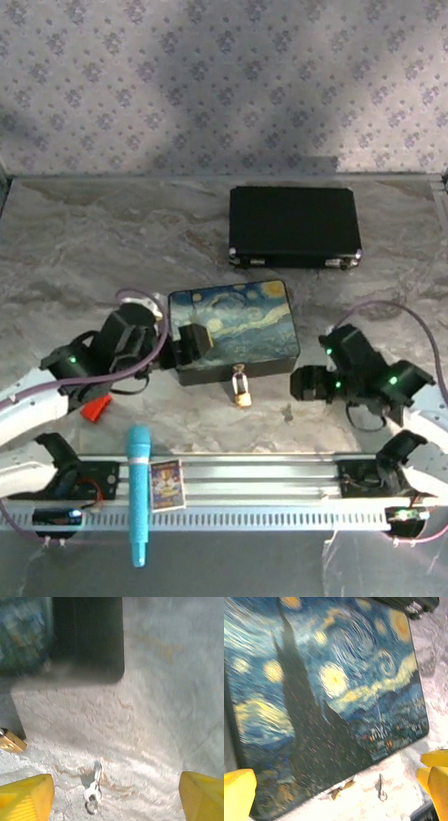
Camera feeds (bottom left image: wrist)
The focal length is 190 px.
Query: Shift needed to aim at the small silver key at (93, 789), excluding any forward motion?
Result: 0.020 metres to the left / 0.056 metres down
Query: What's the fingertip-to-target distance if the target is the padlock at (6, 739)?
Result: 0.120 metres
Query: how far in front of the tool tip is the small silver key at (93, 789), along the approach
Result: 0.046 metres
